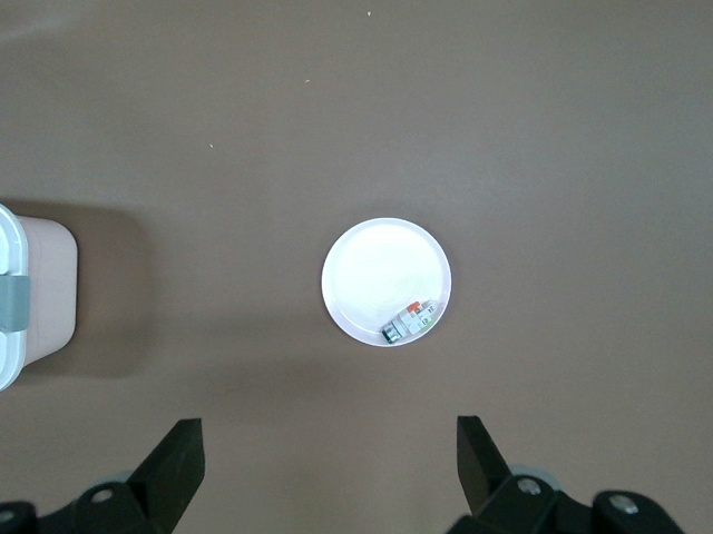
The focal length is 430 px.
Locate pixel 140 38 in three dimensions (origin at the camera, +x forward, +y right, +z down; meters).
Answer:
(0.617, -0.315, -0.334)

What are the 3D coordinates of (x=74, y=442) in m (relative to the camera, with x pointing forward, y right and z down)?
(0.662, -0.442, 0.269)

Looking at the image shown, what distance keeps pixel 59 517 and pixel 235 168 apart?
1.879 feet

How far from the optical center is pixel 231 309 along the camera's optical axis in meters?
0.642

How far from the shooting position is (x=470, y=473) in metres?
0.134

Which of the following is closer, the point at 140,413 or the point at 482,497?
the point at 482,497

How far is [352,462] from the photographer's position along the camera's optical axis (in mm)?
654

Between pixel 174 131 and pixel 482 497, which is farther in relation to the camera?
pixel 174 131

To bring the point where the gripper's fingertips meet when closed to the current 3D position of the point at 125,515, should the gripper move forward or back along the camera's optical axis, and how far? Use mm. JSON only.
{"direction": "back", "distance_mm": 69}

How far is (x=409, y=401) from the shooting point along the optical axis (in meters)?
0.645

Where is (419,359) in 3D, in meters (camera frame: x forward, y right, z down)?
(0.640, 0.090, 0.136)

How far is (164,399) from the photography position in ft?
2.145

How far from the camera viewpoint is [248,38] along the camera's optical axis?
61.3 cm

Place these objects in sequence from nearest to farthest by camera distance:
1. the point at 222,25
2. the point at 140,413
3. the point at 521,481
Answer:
the point at 521,481 < the point at 222,25 < the point at 140,413

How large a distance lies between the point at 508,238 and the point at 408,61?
29.2 cm

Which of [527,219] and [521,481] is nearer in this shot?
[521,481]

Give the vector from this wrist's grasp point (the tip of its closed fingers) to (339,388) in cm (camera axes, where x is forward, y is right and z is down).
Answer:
(48.2, -1.9, 12.0)

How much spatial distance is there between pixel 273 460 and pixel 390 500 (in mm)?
189

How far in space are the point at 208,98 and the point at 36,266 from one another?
31.9 centimetres

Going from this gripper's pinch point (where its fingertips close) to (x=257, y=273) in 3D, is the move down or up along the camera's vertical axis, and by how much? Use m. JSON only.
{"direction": "up", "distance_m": 0.053}

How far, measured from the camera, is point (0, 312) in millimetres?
484

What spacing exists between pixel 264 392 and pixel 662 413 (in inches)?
23.48

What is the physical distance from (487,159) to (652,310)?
0.330m

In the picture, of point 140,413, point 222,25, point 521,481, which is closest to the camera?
point 521,481

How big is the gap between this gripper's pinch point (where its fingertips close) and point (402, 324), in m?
0.449

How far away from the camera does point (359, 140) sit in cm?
62.0

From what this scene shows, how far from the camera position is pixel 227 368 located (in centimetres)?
64.8
